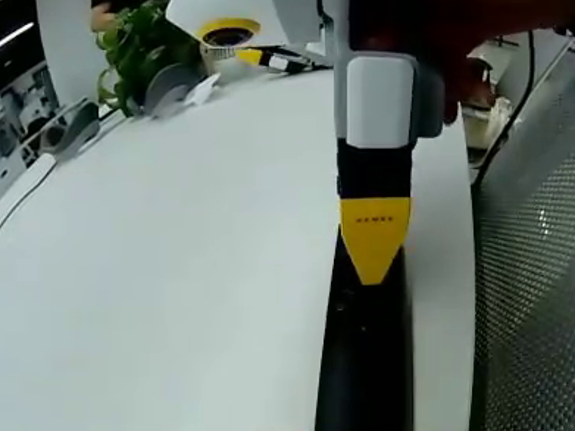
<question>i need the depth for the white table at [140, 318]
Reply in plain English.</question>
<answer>Estimated at 18.2 cm.</answer>
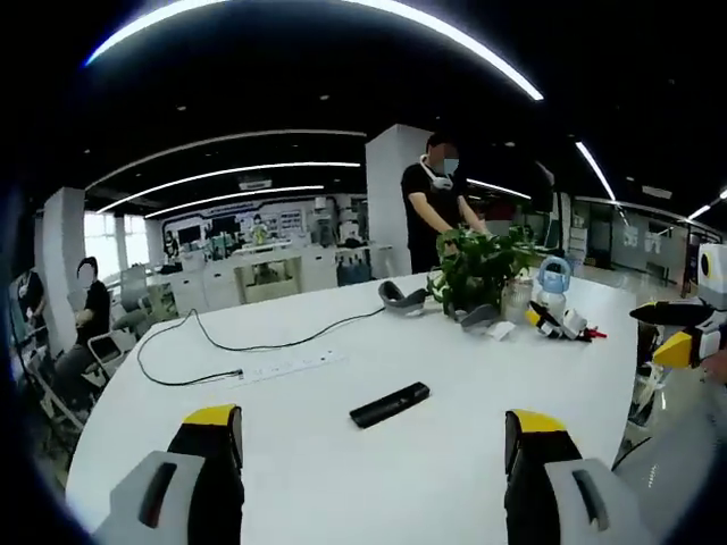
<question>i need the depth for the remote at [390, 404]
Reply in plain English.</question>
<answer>Estimated at 37.2 cm.</answer>
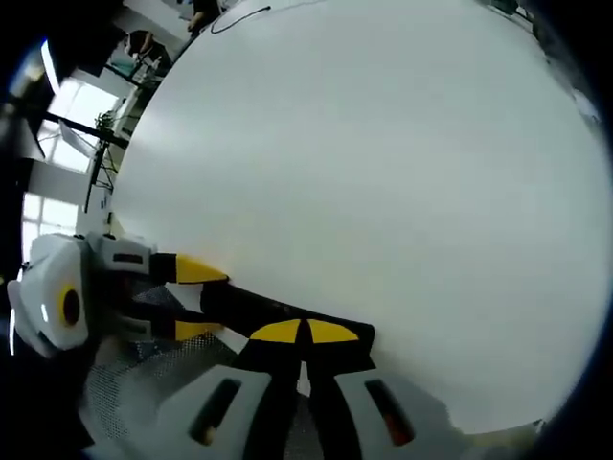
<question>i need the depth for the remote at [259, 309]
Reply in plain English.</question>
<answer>Estimated at 15.3 cm.</answer>
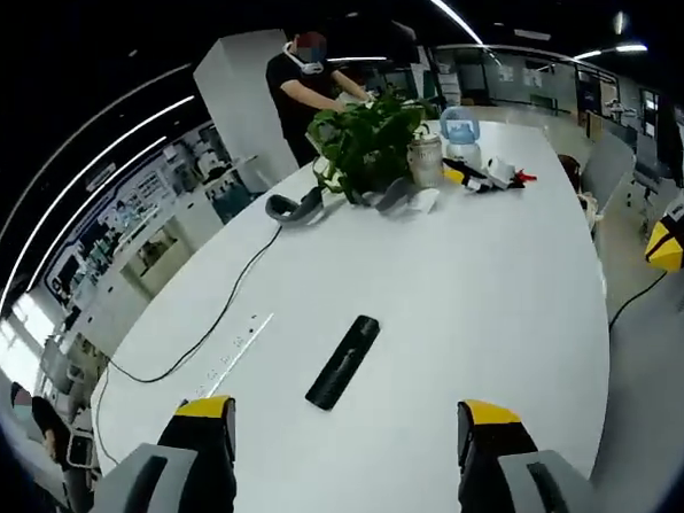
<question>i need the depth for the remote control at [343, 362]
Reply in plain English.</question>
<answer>Estimated at 30.6 cm.</answer>
